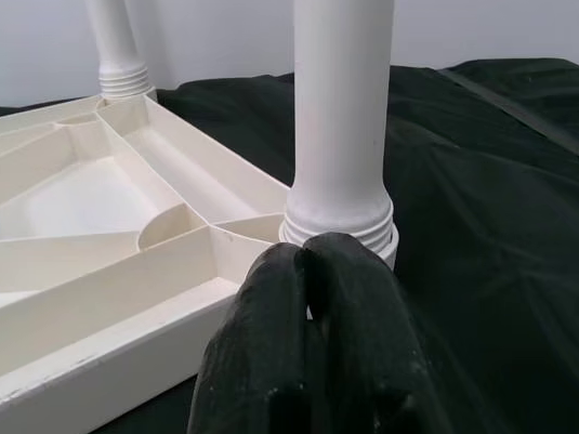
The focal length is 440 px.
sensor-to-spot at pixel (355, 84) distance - 0.145 metres.
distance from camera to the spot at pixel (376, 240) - 0.175 metres.
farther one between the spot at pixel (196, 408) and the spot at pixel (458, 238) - The spot at pixel (458, 238).
